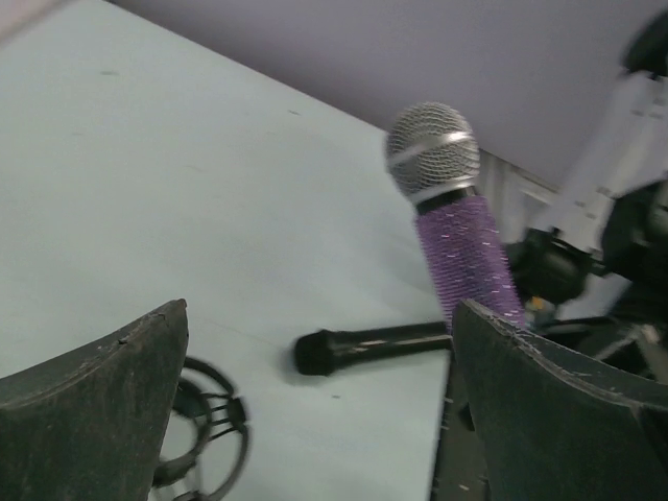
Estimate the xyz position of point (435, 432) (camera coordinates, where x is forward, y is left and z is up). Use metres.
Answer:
(0.496, -0.112, -0.201)

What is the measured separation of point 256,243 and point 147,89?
295 mm

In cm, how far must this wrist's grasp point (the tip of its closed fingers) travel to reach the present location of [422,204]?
12.1

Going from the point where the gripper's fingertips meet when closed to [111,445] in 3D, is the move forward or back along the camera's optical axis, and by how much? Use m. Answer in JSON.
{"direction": "back", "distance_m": 0.055}

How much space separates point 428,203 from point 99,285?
374 mm

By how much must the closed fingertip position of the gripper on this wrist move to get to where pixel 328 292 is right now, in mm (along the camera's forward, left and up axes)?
(400, 2, -32)

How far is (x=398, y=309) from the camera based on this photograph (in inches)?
22.39

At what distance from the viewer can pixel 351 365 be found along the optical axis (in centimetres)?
48.0

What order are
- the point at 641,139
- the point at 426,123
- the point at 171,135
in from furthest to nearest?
1. the point at 171,135
2. the point at 641,139
3. the point at 426,123

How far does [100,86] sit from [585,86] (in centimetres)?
70.5

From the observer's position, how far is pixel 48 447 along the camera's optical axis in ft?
0.24

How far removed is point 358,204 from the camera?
64.6cm

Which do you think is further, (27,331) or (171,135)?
(171,135)

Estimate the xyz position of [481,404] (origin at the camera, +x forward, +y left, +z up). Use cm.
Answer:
(12.1, -4.0, -4.1)

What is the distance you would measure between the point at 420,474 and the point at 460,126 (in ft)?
1.22

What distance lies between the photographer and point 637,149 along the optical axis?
45.2 cm

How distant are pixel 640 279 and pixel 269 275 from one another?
36.5 cm

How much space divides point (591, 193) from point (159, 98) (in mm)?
567

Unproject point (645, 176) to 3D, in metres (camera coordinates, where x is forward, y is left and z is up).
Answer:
(0.376, -0.259, 0.061)

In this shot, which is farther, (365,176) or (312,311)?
(365,176)

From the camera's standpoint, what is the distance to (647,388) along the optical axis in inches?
3.03

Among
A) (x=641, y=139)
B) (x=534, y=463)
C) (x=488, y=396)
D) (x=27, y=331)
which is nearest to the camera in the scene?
(x=534, y=463)

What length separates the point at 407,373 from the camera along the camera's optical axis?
0.52m

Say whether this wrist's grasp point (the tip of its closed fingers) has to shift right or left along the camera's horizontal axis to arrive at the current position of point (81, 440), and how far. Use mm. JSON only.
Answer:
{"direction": "left", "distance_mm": 42}

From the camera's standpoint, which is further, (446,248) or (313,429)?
(313,429)

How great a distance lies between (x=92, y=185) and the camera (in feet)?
1.72

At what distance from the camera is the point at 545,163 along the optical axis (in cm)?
79.5
